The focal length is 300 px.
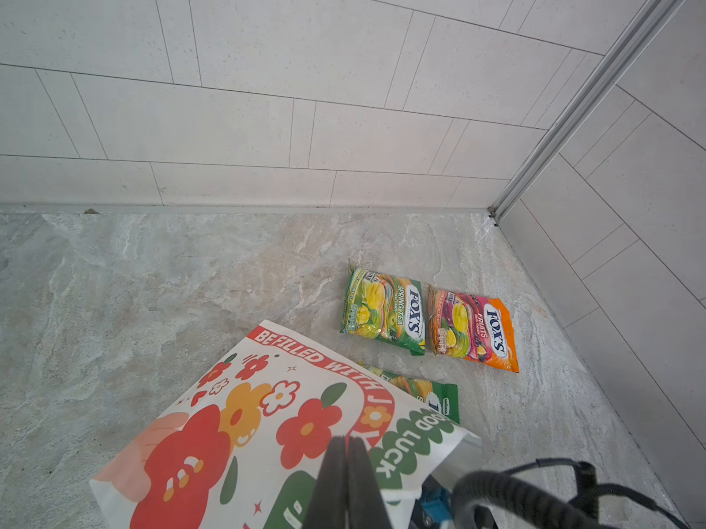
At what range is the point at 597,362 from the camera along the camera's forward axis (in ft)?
1.987

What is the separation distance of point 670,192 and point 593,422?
378 mm

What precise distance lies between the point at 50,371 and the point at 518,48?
2.686 ft

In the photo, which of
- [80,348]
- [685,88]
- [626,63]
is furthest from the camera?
[626,63]

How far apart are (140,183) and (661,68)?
903 millimetres

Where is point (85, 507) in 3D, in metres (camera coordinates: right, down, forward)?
(-0.283, 0.240, 0.287)

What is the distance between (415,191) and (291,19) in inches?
15.99

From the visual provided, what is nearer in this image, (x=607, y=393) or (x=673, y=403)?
(x=673, y=403)

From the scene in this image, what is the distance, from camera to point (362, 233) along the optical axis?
624 mm

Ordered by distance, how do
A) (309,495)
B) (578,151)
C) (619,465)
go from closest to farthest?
(309,495)
(619,465)
(578,151)

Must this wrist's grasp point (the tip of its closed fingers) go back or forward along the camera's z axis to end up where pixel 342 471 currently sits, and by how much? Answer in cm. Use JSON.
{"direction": "back", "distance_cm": 1.8}

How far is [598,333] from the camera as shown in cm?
60.5

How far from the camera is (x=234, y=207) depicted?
58.2 centimetres

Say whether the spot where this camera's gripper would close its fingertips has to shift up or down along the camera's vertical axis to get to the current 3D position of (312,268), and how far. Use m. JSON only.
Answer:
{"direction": "up", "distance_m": 0.047}

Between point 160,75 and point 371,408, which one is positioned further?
point 160,75

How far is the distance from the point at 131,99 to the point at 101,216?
194 mm

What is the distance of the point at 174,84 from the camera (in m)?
0.434

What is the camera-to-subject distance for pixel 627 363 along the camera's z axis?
560 mm

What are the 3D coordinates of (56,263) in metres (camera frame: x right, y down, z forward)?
(-0.449, -0.002, 0.431)

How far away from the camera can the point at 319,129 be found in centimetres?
54.1

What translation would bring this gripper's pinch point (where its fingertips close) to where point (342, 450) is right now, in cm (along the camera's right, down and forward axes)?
(0.1, -0.6, -0.8)

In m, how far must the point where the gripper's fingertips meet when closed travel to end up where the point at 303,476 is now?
0.089

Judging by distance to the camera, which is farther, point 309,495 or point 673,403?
point 673,403

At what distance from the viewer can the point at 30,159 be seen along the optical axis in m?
0.449

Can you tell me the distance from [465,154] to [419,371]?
1.490 feet

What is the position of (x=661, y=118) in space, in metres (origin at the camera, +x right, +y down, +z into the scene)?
(0.510, -0.224, 0.522)

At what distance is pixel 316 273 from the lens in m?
0.535
